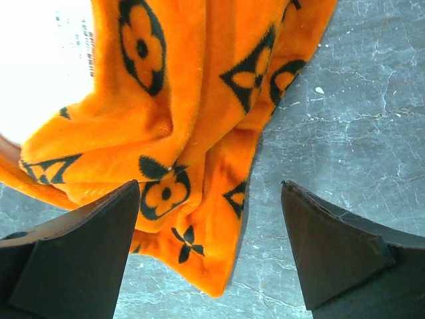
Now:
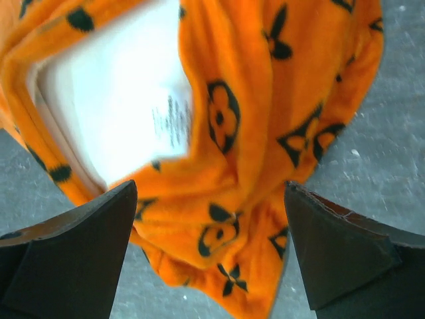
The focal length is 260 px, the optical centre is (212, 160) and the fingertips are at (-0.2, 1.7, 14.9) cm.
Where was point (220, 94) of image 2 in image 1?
[139, 16]
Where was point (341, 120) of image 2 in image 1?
[301, 56]
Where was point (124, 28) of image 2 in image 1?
out of view
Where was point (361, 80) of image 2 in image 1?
[322, 6]
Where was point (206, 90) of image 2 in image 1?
[116, 8]
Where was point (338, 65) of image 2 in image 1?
out of view
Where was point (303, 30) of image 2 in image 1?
out of view
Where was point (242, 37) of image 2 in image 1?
out of view
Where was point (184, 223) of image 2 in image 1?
[114, 182]
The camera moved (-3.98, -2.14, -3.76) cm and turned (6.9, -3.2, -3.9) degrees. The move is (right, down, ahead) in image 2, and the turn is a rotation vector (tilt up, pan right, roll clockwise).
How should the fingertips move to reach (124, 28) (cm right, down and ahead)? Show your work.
In image 1: out of view, so can't triangulate
Depth ~ 20.7 cm
Right of the camera = (x - centre x) * depth / focal length = (124 - 212) * 20.7 / 260 = -7.0 cm
Down from the camera = (y - centre y) * depth / focal length = (28 - 160) * 20.7 / 260 = -10.5 cm
From the fingertips = (right, down, depth) - fingertips = (-7.0, -10.5, 20.7) - (-0.2, 1.7, 14.9) = (-6.8, -12.2, 5.8) cm
Would closing now pinch that exact spot? no
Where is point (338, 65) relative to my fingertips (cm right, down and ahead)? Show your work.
In image 1: out of view, so can't triangulate
Depth ~ 23.5 cm
Right of the camera ~ 11.5 cm
Down from the camera ~ -8.7 cm
From the fingertips = (right, down, depth) - fingertips = (11.5, -8.7, 23.5) - (-0.2, 1.7, 14.9) = (11.7, -10.4, 8.6) cm
Would closing now pinch that exact spot? no
